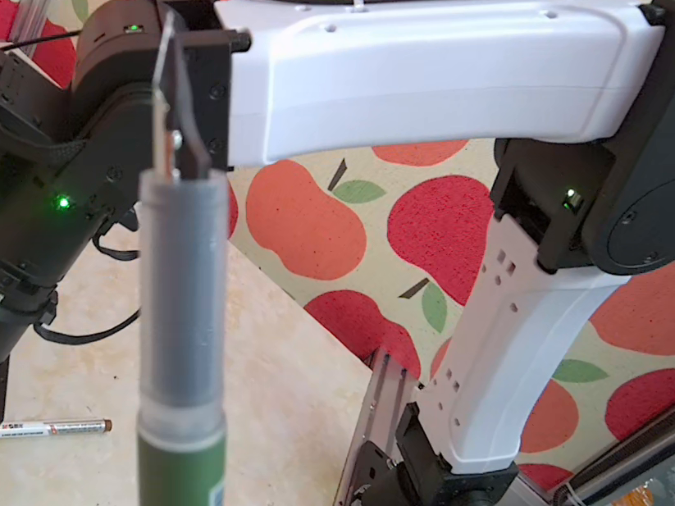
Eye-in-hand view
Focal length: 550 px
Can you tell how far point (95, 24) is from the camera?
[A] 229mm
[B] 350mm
[A]
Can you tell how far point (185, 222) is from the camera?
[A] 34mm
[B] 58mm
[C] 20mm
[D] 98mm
[B]
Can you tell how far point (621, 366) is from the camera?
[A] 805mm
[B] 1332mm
[A]
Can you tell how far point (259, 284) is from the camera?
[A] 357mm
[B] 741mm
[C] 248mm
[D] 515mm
[B]
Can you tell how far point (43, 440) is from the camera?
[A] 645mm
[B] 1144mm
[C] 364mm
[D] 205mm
[C]
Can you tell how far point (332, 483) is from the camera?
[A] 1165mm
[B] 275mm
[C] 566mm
[C]
